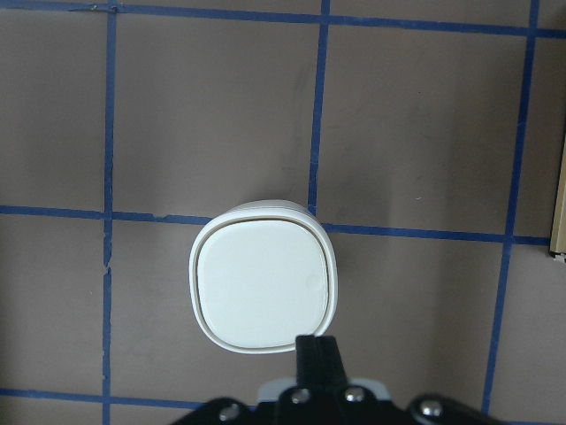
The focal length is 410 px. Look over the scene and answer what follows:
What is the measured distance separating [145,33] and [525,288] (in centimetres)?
53.7

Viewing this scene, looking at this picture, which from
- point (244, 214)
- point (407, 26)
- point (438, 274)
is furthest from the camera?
point (438, 274)

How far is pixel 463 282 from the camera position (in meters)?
0.493

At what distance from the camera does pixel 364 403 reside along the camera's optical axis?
10.9cm

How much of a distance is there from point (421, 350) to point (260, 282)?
263 mm

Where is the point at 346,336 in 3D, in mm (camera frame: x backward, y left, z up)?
(-504, -71, -156)

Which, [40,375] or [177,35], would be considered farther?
[40,375]

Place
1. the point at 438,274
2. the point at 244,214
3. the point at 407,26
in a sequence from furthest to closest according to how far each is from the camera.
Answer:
the point at 438,274 → the point at 407,26 → the point at 244,214

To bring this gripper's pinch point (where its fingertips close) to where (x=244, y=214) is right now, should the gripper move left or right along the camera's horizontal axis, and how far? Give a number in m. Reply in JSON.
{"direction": "left", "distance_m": 0.047}

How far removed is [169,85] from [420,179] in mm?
310

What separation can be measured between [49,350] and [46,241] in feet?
0.464

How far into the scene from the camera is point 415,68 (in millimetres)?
462

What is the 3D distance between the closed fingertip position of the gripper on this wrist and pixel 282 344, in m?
0.223

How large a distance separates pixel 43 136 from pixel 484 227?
20.80 inches

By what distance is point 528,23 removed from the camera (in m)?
0.454

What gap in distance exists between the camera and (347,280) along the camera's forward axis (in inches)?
19.49

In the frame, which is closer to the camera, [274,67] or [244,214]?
[244,214]

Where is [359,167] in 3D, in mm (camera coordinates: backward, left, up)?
(-477, -83, 49)

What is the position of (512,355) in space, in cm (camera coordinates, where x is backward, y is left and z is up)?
(-50.4, -27.7, -18.0)

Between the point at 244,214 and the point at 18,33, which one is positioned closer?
the point at 244,214

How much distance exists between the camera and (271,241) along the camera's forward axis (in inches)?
13.73

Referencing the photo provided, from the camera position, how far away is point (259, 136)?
47.4 cm

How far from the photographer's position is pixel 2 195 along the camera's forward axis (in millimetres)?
486

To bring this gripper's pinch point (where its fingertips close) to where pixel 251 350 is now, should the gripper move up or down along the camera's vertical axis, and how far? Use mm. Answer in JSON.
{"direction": "down", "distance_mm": 69}

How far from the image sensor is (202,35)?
46.0cm

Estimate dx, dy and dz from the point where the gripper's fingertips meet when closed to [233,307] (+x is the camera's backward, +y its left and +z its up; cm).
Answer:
(-20.3, 5.9, -2.7)

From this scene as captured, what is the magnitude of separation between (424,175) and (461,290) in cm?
14.8
